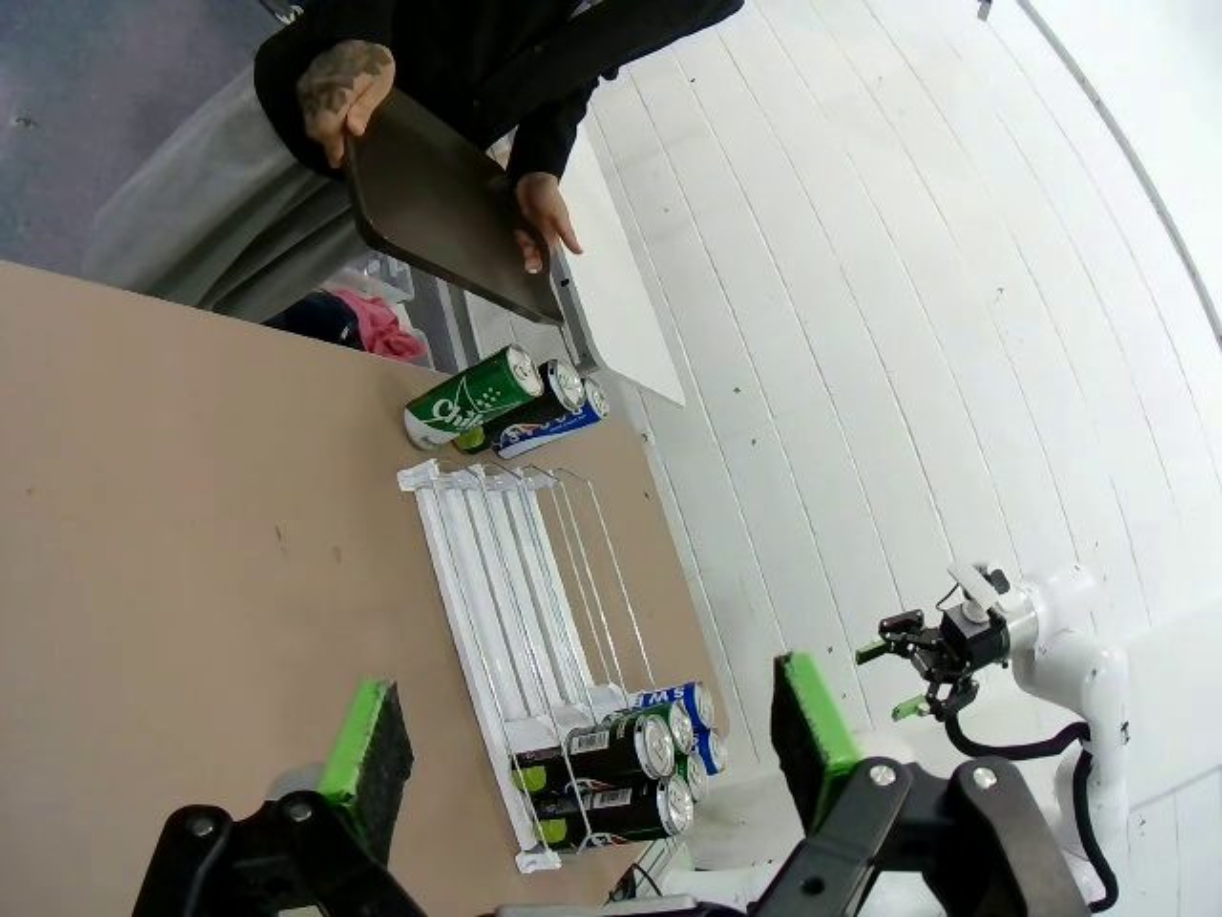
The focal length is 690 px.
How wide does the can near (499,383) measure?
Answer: 5 centimetres
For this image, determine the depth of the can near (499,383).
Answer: 58 centimetres
